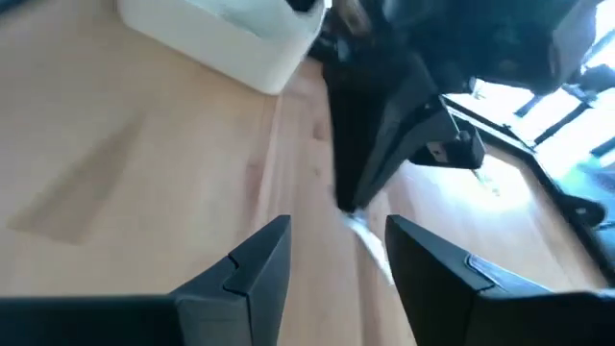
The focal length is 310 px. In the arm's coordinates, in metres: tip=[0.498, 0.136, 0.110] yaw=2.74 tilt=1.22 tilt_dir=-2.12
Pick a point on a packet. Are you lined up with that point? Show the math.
Packet: pixel (370, 244)
Spot straight below the gripper: (256, 340)
Gap right in the picture ≈ 0.088 m
Gap up in the picture ≈ 0.092 m
Picture right, in the arm's axes = (cos(yaw), sin(yaw)) = (cos(2.74), sin(2.74)) = (-0.920, 0.391)
Picture up, in the arm's axes = (-sin(yaw), cos(yaw)) = (-0.391, -0.920)
Move = gap right × picture right + gap up × picture up = 0.088 × (-0.920, 0.391) + 0.092 × (-0.391, -0.920) = (-0.117, -0.050) m
Goal = tip + move = (0.498, 0.136) + (-0.117, -0.050) = (0.381, 0.086) m
Distance to move = √((-0.117)² + (-0.050)²) = 0.127 m
Lined up (within 0.02 m)? 0.127 ≥ 0.02, so no
